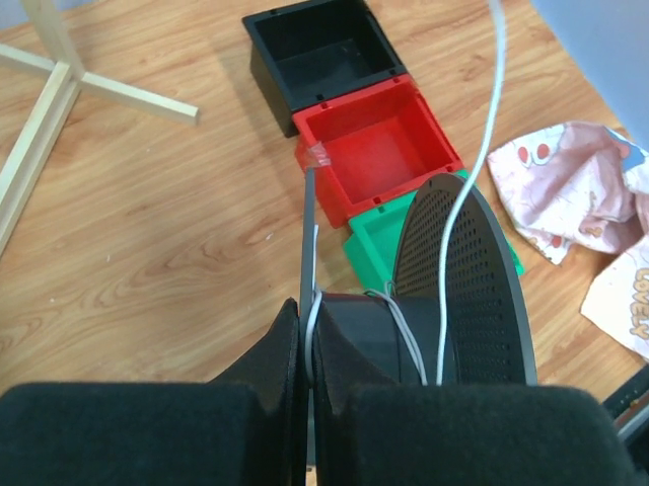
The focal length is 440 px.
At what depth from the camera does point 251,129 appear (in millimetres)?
509

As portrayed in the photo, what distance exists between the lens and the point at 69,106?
0.460 meters

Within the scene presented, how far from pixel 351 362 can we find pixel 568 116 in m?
0.657

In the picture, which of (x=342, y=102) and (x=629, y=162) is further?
(x=629, y=162)

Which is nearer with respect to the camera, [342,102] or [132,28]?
[342,102]

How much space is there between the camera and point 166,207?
1.518 ft

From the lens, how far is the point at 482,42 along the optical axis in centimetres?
62.2

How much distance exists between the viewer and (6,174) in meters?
0.393

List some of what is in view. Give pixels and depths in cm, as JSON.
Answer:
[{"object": "pink cloth", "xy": [624, 224], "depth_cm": 55.6}, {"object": "black bin", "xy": [323, 46], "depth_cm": 55.5}, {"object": "table", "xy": [126, 254], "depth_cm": 44.0}, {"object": "dark spool", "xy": [465, 263], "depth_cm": 17.1}]

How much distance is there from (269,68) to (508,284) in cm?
37.5

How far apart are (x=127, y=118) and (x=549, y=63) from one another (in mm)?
577

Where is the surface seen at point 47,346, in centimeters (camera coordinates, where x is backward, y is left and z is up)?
(-40.2, 26.3, -9.8)

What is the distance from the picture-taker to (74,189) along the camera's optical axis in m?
0.446

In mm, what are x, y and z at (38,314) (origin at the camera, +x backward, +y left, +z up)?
(-408, 276, -69)

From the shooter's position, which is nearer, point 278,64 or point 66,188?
point 66,188

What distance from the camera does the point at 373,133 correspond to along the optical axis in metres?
0.539

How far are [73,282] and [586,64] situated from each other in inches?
30.37

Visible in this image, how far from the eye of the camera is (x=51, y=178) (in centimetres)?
44.4
